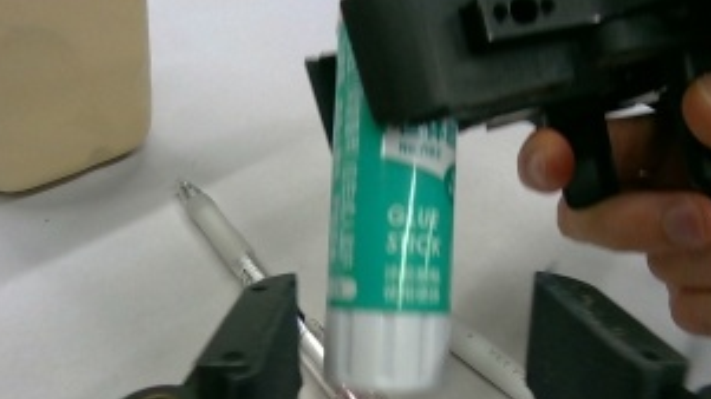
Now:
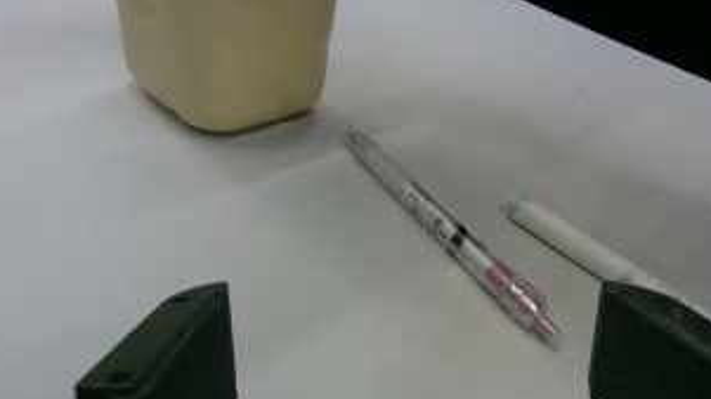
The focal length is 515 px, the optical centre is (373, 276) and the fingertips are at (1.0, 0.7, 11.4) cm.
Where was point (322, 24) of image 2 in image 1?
[134, 53]
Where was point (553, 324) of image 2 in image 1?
out of view
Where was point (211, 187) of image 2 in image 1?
out of view
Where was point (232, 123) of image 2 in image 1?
[22, 182]
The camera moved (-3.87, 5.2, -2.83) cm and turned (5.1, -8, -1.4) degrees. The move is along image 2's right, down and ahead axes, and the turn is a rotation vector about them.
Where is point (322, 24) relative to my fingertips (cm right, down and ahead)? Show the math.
In image 1: (134, 53)
Lens distortion: small
Without the rotation = (134, 53) rotated by (-5.1, 8, 1.4) degrees = (227, 111)
Disparity in x = 227 - 322 = -95 px
Pixels from centre = 227 - 373 = -146 px
Depth = (focal length * move right - pixels from centre * move ahead) / disparity = (515 * (-3.87) - (-146) * (-2.83)) / (-95) = (-1993.05 - 413.18) / (-95) = -2406.23 / (-95) = 25.3 cm
Right of the camera = (x - centre x) * depth / focal length = (322 - 373) * 25.3 / 515 = -2.5 cm
Down from the camera = (y - centre y) * depth / focal length = (24 - 276) * 25.3 / 515 = -12.4 cm
From the fingertips = (right, down, depth) - fingertips = (-2.5, -12.4, 25.3) - (1.0, 0.7, 11.4) = (-3.5, -13.1, 13.9) cm
Between the fingers? no
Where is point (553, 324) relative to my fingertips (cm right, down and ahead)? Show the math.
In image 1: out of view, so can't triangulate
Depth: about 19.2 cm
Right of the camera = (x - centre x) * depth / focal length = (553 - 373) * 19.2 / 515 = 6.7 cm
Down from the camera = (y - centre y) * depth / focal length = (324 - 276) * 19.2 / 515 = 1.8 cm
From the fingertips = (right, down, depth) - fingertips = (6.7, 1.8, 19.2) - (1.0, 0.7, 11.4) = (5.7, 1.1, 7.8) cm
Between the fingers? no
